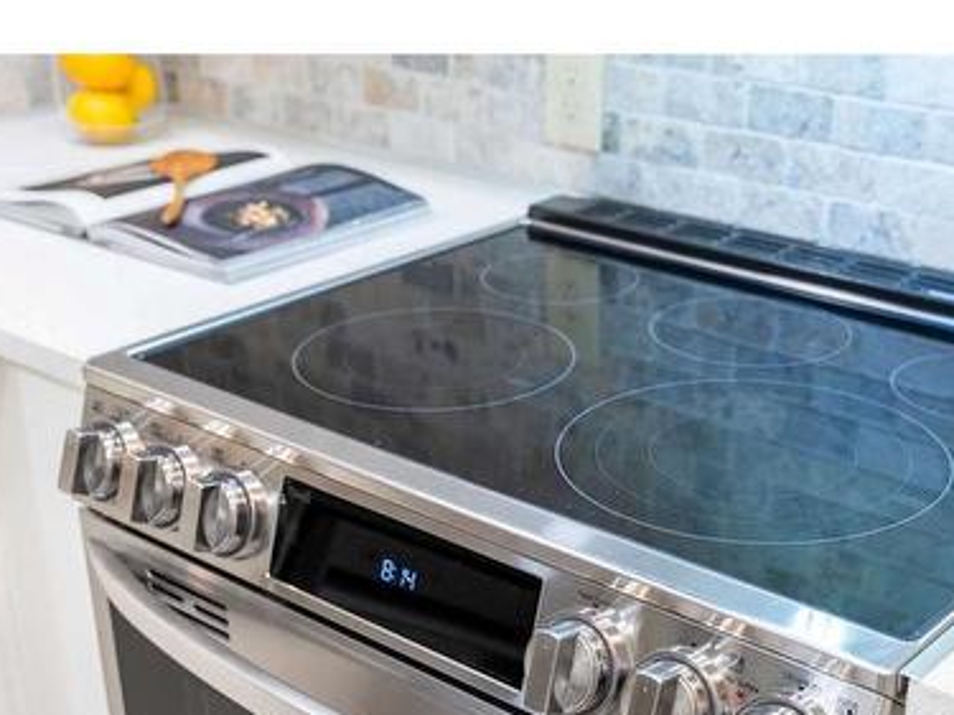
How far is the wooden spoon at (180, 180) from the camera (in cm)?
172.8
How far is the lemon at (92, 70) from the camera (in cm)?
187.3
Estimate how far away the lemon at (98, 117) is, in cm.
188.4
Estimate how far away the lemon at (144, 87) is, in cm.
191.1
